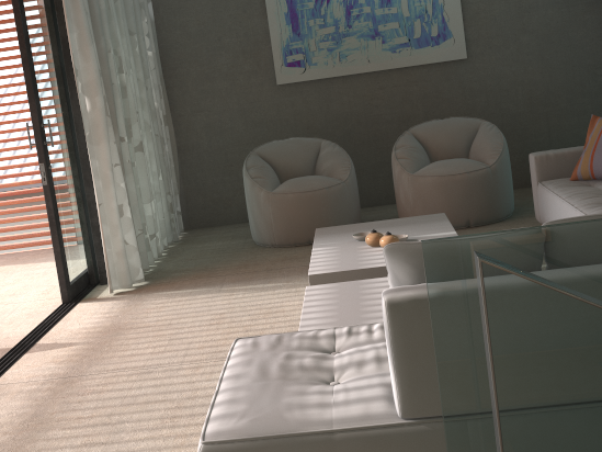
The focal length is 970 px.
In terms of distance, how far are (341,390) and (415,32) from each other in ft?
19.8

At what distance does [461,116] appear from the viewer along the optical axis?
807 centimetres

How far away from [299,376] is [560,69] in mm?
6172

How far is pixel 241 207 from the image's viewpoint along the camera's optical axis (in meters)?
9.04

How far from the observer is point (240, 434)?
2906mm

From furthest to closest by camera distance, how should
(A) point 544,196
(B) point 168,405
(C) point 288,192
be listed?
1. (C) point 288,192
2. (A) point 544,196
3. (B) point 168,405

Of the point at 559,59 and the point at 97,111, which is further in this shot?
the point at 559,59

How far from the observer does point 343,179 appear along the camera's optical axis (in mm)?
7726

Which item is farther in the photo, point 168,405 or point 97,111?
point 97,111

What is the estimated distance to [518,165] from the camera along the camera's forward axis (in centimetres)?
885

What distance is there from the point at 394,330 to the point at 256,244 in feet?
17.0

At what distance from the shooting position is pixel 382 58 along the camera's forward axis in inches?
343

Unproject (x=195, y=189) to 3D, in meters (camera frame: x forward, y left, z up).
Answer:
(9.03, 0.99, 0.35)

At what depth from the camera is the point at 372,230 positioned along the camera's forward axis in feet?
19.6

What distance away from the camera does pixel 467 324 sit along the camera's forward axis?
237 centimetres

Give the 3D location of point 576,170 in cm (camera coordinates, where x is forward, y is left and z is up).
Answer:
(637, -178, 36)

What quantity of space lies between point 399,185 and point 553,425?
5290mm

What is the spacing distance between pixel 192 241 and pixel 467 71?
2.89m

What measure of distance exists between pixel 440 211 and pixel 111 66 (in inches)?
106

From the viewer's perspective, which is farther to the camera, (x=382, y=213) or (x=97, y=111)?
(x=382, y=213)

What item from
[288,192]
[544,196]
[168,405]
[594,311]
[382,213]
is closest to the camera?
[594,311]

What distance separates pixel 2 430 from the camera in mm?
4314

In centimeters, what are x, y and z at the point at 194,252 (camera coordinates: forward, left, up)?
(791, 87, -22)
